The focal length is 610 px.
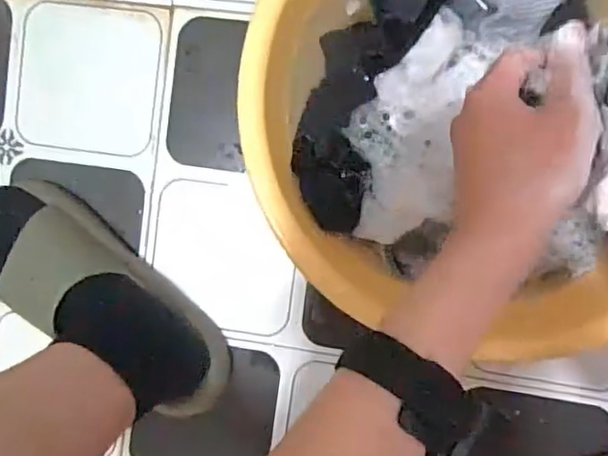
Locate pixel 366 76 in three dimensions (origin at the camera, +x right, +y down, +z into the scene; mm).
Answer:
(47, -117, 472)

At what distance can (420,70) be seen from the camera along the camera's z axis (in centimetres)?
45.5

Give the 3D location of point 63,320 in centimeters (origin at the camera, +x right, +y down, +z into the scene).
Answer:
(-20.0, 7.6, 49.1)

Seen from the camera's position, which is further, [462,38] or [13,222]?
[13,222]

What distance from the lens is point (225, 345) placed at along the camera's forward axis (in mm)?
559

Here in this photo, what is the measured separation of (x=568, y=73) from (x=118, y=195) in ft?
1.715

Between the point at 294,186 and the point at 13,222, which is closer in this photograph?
the point at 294,186

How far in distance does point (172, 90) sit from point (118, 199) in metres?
0.206

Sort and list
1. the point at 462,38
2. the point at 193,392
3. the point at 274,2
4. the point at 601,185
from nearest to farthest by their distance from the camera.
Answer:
the point at 601,185 → the point at 274,2 → the point at 462,38 → the point at 193,392

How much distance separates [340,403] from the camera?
0.931 feet

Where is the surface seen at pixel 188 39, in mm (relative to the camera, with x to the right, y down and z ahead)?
(-108, -174, 556)

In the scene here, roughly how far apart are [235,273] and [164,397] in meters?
0.129

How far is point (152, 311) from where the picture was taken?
0.531 metres

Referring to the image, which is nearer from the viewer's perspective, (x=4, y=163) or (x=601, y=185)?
(x=601, y=185)

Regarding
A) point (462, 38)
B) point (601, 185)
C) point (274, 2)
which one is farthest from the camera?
point (462, 38)

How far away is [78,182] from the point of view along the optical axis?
26.28 inches

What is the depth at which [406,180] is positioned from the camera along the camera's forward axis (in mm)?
473

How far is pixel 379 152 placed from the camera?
1.546 feet

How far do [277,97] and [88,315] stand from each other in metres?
0.241

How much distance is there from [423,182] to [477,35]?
0.378ft

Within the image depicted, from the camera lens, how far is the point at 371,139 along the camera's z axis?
47.1cm

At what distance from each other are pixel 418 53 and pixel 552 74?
0.130m

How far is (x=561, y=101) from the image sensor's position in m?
0.332
